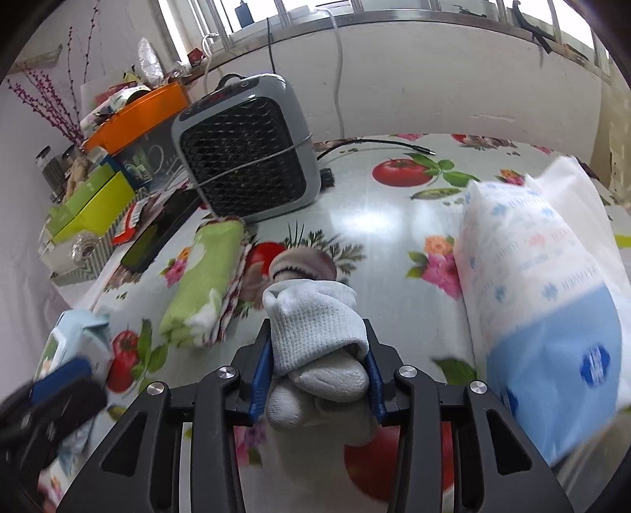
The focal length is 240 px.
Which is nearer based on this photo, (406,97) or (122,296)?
(122,296)

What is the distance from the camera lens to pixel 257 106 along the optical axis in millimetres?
153

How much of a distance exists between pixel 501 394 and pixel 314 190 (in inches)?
8.09

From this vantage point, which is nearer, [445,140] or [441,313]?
[441,313]

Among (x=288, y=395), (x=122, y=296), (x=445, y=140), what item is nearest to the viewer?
(x=288, y=395)

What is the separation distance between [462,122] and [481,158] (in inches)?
7.29

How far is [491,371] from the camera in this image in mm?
74

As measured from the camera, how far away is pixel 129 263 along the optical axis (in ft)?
0.83

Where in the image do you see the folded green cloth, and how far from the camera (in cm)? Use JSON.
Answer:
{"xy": [205, 288], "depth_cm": 14.4}

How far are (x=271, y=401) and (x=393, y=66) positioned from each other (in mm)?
485

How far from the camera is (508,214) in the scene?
0.08m

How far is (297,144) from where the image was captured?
178 millimetres

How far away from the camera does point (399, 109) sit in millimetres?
366

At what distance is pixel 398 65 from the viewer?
0.30 m

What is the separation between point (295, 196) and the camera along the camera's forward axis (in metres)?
0.21

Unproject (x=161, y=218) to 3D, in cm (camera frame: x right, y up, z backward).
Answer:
(-22.6, 7.0, -30.7)

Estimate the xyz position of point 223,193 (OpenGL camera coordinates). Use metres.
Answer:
(-0.082, 0.065, -0.204)

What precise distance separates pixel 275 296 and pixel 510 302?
0.10 m

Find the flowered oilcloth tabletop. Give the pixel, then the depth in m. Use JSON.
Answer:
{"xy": [379, 221], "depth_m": 0.196}
